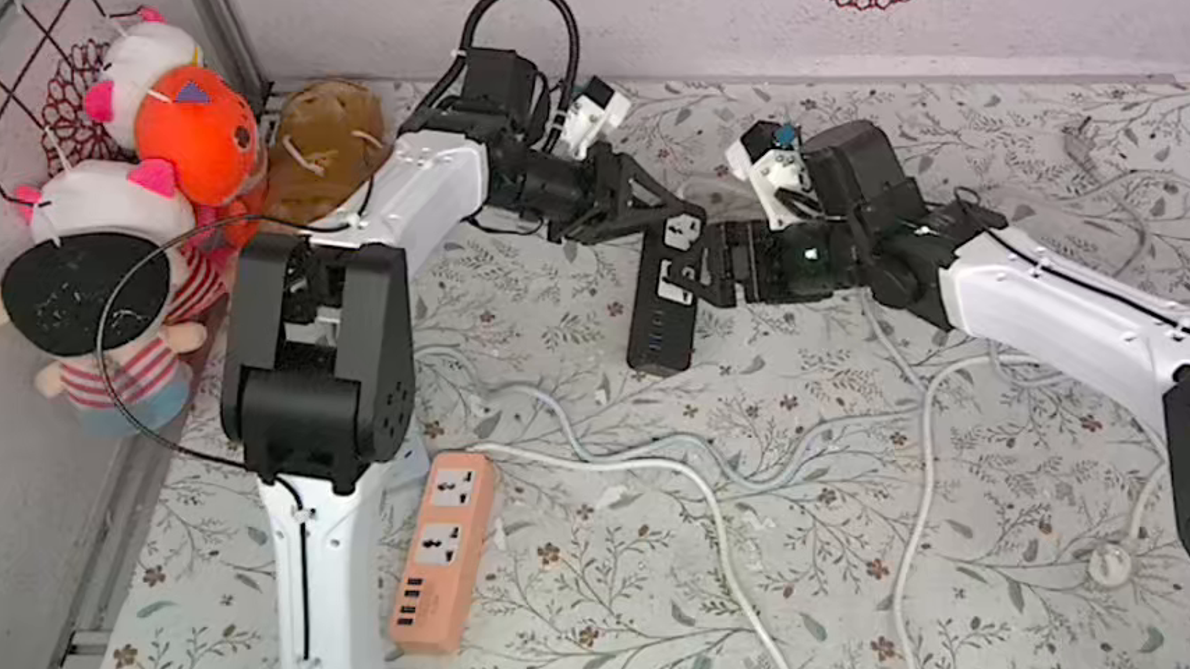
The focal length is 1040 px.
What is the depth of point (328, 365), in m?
0.591
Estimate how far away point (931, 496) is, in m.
0.905
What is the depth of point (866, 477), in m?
0.930
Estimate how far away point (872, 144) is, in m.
0.722
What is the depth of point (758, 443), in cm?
94.6
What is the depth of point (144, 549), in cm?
89.0
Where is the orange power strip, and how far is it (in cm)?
(434, 595), 83.1 cm
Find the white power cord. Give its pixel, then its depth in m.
(705, 480), 0.921 m
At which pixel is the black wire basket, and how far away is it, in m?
(28, 20), 0.812 m
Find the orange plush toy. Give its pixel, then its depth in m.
(199, 141), 0.921 m
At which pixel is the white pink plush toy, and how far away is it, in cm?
(148, 52), 97.1 cm
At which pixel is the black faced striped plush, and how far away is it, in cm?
(117, 319), 79.6 cm
